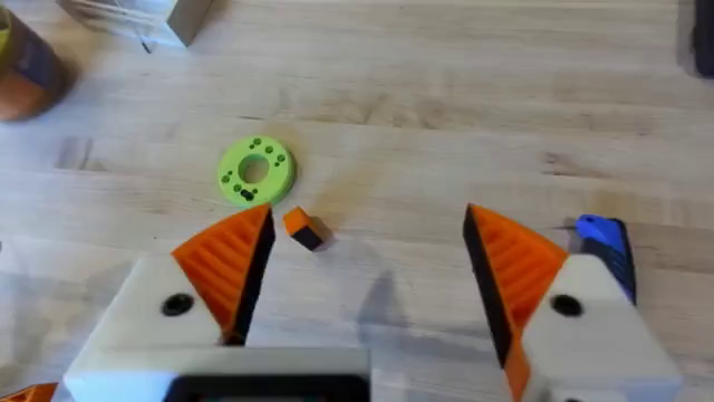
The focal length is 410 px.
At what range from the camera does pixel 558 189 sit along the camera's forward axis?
0.443m

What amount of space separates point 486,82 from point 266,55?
288mm

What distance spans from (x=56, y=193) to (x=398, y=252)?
0.439 meters

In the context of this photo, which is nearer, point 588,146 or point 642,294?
point 642,294

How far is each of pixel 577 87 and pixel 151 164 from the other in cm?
52.6

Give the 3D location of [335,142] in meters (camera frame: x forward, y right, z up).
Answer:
(0.492, -0.031, 0.063)

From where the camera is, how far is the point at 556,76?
485 mm

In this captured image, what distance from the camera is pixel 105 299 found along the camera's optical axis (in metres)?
0.465

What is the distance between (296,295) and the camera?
44.1 centimetres

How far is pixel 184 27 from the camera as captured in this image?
1.809 feet

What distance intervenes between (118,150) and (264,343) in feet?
1.037

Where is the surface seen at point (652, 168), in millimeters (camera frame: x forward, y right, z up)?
(438, 312, 29)

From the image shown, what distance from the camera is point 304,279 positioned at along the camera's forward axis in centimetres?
44.5

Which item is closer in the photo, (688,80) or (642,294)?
(642,294)

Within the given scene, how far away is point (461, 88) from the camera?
0.495 metres

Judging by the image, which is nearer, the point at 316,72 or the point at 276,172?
the point at 276,172

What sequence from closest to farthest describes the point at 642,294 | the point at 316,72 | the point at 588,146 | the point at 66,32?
the point at 642,294
the point at 588,146
the point at 316,72
the point at 66,32

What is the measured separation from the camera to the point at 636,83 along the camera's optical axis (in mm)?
470

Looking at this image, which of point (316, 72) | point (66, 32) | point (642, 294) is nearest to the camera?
point (642, 294)

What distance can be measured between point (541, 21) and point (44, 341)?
27.50 inches

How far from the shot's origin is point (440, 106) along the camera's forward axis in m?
0.491

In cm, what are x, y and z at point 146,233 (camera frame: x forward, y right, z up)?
(48.4, -25.5, -4.6)

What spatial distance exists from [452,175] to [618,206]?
0.174 m
